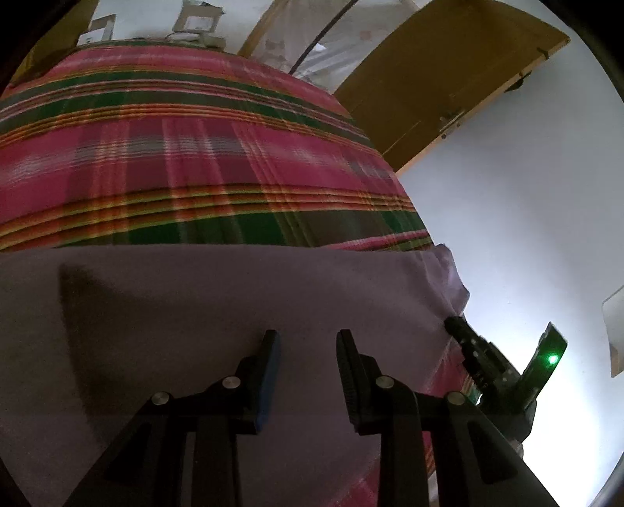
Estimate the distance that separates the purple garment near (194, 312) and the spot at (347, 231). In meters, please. 0.168 meters.
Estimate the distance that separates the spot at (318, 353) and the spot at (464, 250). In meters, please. 1.246 meters.
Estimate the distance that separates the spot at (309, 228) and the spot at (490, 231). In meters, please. 1.188 meters.
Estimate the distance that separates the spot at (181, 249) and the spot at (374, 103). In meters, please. 1.519 meters.
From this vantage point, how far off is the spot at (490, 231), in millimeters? 944 millimeters.
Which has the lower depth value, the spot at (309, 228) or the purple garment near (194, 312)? The purple garment near (194, 312).
